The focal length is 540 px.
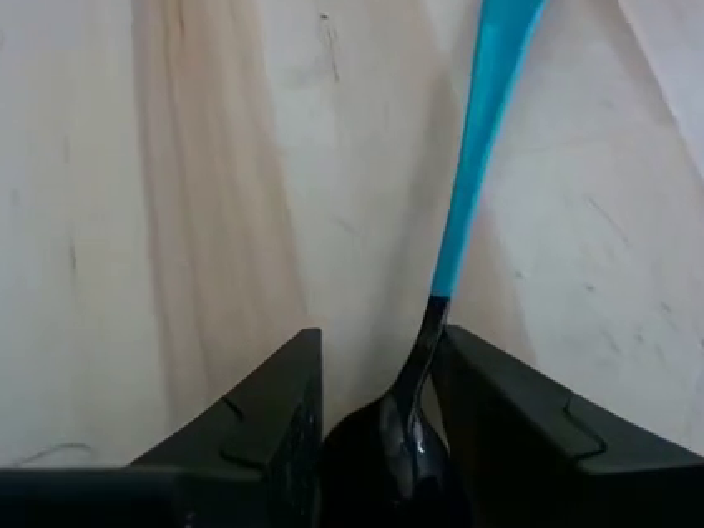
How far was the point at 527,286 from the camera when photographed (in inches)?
4.26

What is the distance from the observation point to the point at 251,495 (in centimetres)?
5.2

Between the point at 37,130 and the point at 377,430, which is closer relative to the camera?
the point at 377,430

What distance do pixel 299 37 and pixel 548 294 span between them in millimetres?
82

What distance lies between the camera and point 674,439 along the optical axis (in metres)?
0.10

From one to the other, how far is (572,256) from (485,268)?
1.7cm

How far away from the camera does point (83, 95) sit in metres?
0.13

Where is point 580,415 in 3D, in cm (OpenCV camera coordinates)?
(2.9, 1.9, 6.9)

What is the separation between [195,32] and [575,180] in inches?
3.78

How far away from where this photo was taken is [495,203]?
0.11 metres

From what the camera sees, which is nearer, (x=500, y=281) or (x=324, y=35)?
(x=500, y=281)

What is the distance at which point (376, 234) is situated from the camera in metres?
0.11

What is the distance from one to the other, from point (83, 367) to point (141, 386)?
0.044ft

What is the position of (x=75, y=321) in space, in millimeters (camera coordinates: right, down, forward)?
(-58, 12, 112)

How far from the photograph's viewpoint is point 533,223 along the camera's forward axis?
0.11 m

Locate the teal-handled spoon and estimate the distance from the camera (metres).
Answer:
(487,153), 0.114 metres

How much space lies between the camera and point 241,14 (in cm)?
13.3

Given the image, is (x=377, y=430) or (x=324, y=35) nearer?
(x=377, y=430)
